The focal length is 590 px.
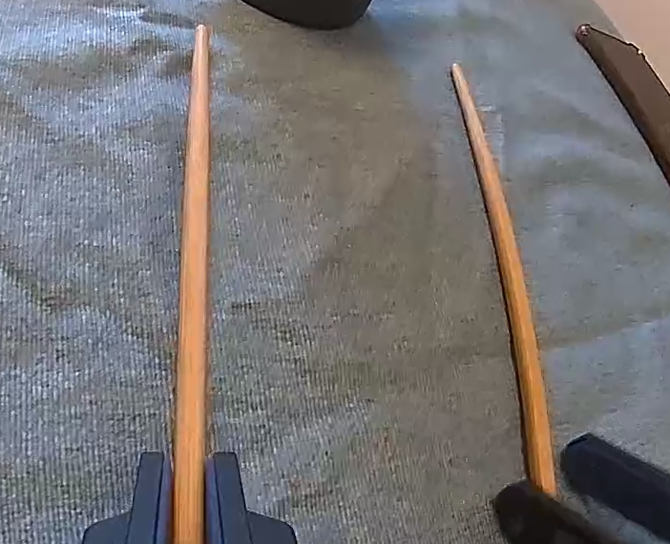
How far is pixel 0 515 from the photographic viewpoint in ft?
0.328

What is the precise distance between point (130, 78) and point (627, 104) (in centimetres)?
32.1

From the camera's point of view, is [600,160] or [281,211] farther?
[600,160]

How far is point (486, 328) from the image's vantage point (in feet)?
0.612

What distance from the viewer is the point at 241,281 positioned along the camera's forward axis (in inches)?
6.12

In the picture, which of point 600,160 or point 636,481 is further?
point 600,160

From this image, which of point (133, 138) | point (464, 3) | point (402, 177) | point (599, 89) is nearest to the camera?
point (133, 138)

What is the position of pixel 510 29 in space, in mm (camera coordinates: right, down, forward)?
(112, -145, 324)

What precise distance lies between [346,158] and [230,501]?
0.425 ft

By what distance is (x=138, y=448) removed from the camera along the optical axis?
12.1cm

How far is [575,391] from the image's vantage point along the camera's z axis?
192 mm

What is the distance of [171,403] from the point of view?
130 millimetres

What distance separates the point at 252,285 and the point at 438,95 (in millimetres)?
138

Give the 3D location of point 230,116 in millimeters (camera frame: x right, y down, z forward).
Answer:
(-32, -51, 186)

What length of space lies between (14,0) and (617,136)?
1.041 feet

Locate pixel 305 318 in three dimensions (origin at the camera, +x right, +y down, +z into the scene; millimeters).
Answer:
(-8, 12, 158)

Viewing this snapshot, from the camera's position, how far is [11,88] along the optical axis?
0.510 ft

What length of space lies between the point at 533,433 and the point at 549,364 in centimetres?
3.3

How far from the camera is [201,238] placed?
0.497ft

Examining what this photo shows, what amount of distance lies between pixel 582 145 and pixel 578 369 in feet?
0.457

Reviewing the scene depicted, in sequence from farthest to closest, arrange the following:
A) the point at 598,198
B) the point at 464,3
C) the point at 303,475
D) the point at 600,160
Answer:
1. the point at 464,3
2. the point at 600,160
3. the point at 598,198
4. the point at 303,475

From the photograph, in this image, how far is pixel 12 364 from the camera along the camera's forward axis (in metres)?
0.117

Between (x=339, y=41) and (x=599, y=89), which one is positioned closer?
(x=339, y=41)
